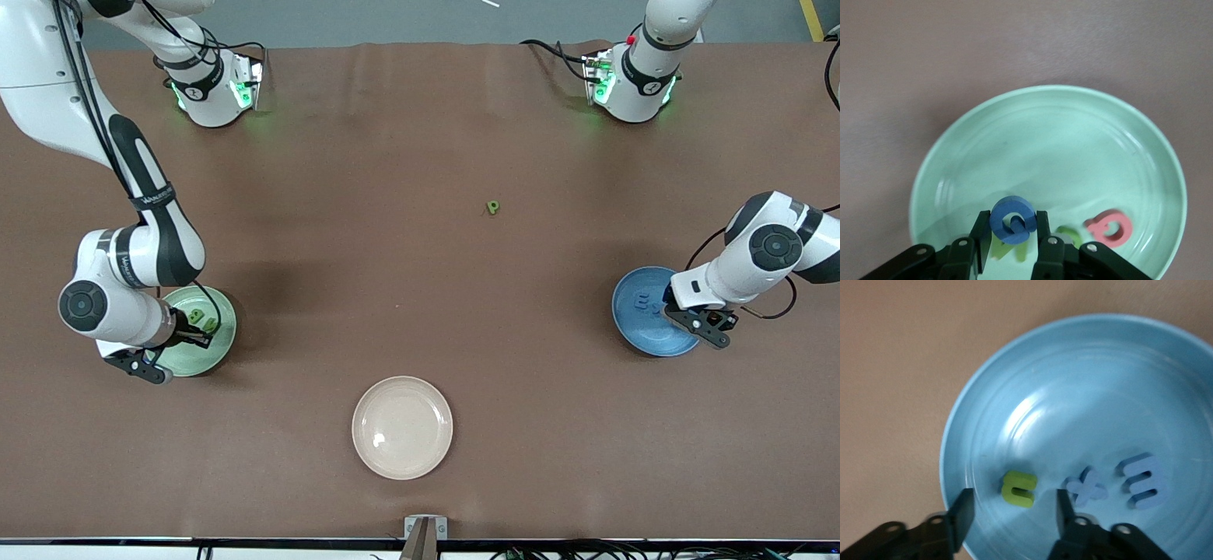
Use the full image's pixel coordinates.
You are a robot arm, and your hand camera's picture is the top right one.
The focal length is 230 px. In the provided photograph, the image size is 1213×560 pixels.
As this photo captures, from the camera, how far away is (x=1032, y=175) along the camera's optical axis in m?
0.177

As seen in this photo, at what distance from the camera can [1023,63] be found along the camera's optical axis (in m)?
0.161

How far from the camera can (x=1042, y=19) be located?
0.509ft

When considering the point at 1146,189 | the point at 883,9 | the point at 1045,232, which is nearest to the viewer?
the point at 1045,232

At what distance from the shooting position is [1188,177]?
0.186 meters

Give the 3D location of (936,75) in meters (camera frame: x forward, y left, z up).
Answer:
(0.161, 0.066, 0.046)

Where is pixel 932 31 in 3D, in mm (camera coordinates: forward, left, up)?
(154, 66, 76)

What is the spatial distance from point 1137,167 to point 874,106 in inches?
8.00

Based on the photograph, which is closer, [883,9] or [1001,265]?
[883,9]

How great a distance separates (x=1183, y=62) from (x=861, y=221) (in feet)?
0.921

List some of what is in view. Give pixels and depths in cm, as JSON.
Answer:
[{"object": "blue letter", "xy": [1012, 220], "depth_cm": 15.1}]

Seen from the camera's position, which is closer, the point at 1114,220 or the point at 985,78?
the point at 985,78

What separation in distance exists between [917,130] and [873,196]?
0.222 feet

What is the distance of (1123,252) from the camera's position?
191mm

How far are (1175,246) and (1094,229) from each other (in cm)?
6.0

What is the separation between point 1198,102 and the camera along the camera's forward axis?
0.172m

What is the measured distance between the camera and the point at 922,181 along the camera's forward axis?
151 mm

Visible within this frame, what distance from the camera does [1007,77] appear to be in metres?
0.163
